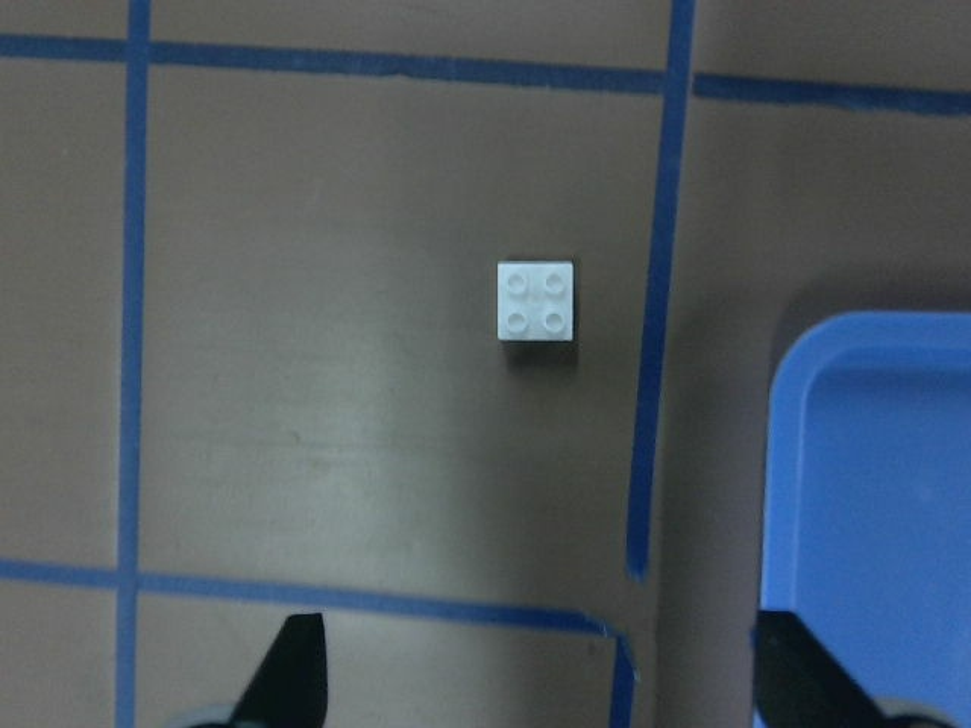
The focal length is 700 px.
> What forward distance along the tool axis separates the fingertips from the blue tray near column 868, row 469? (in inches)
About 6.2 inches along the axis.
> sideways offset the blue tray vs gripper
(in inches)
Probably 6.2 inches to the right.
